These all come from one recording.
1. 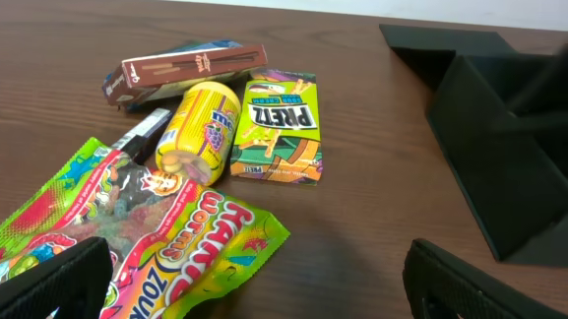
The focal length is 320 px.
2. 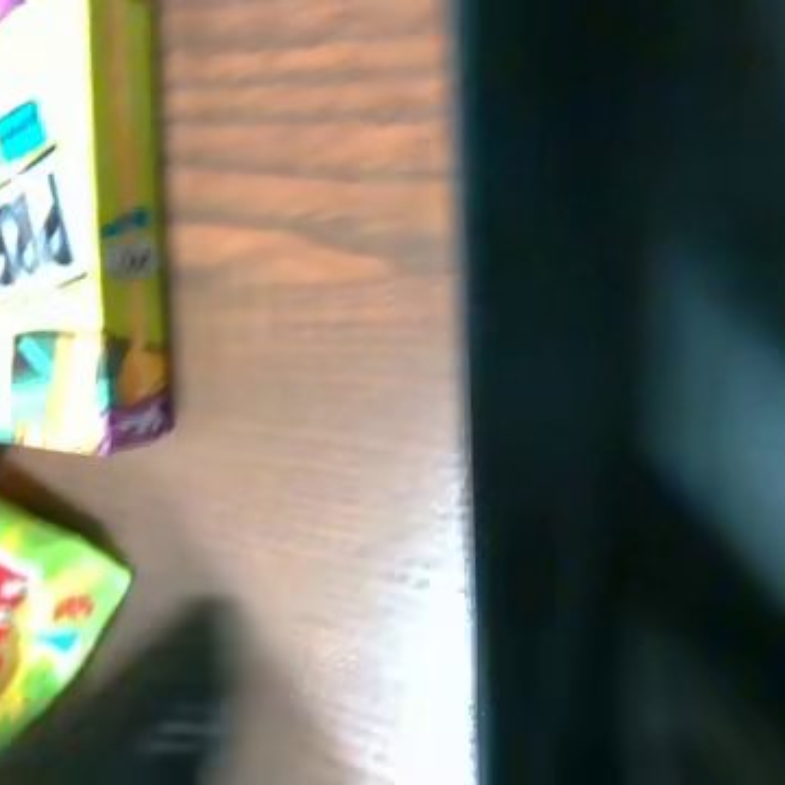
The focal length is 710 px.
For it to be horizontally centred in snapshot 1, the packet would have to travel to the right.
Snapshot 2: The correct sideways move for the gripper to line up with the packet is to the left.
